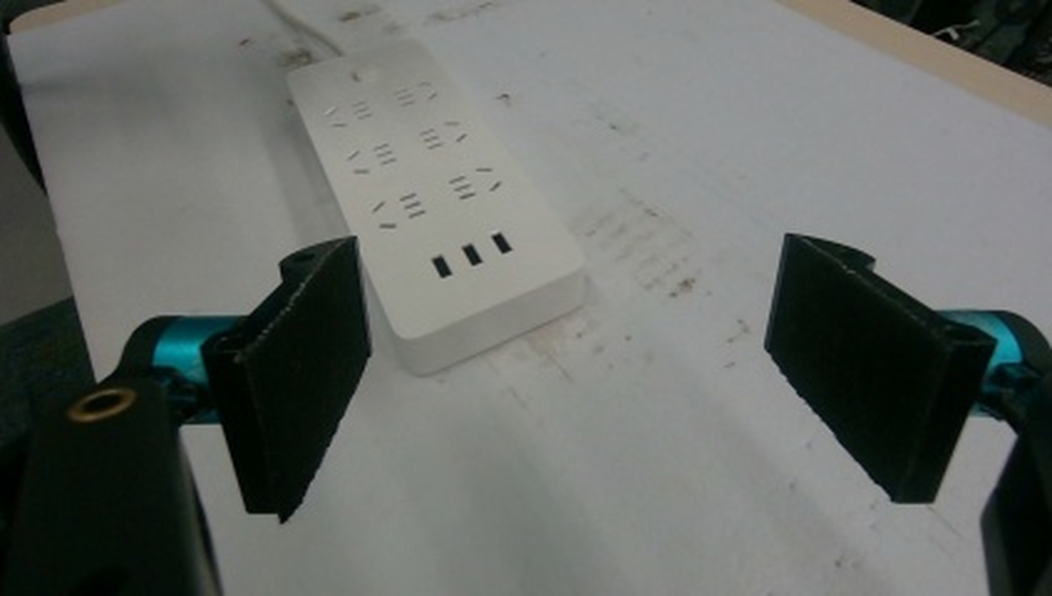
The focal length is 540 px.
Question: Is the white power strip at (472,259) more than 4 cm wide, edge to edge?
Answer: yes

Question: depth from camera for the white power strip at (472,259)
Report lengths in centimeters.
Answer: It's 22.9 cm away.

